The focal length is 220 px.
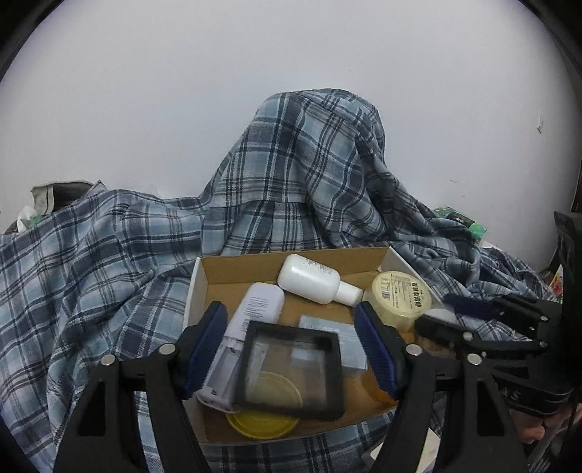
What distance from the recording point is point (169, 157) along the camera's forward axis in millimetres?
328

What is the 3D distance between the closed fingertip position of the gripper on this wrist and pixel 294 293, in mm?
101

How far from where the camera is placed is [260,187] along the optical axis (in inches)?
8.99

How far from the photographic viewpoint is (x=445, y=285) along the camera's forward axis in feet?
0.863

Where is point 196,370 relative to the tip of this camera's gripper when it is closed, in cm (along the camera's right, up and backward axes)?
(-3.4, -1.0, 6.4)

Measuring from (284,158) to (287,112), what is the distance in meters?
0.051

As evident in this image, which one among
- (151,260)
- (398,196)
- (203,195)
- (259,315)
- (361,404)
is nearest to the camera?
(361,404)

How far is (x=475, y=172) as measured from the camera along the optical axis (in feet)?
1.535

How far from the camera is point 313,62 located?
285 mm

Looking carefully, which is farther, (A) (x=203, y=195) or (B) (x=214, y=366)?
(A) (x=203, y=195)

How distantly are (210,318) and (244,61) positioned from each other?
0.377 m

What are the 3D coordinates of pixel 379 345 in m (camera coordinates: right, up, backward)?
(0.035, -0.040, -0.078)

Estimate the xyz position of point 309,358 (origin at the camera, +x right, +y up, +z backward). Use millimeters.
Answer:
(14, -84, -150)

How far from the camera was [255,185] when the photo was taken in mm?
223

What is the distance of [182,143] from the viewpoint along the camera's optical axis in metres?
0.321

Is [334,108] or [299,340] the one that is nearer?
[299,340]

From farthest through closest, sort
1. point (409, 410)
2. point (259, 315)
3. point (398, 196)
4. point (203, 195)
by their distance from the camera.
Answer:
point (203, 195) → point (398, 196) → point (259, 315) → point (409, 410)

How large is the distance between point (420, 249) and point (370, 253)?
0.332 ft

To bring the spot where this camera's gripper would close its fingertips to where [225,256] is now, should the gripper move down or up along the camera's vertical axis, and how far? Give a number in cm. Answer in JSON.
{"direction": "up", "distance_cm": 2.3}

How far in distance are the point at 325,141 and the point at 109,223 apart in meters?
0.271

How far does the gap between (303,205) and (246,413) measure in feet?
0.718

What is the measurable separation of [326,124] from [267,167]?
8.3 cm

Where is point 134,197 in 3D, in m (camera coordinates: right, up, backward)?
(-0.210, 0.065, -0.243)

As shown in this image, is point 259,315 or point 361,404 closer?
point 361,404

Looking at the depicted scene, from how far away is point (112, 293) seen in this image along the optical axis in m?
0.175

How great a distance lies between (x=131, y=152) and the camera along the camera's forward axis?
302mm

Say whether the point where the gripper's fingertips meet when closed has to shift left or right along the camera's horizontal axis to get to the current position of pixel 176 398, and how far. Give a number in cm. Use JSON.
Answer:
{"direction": "left", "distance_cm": 3.3}
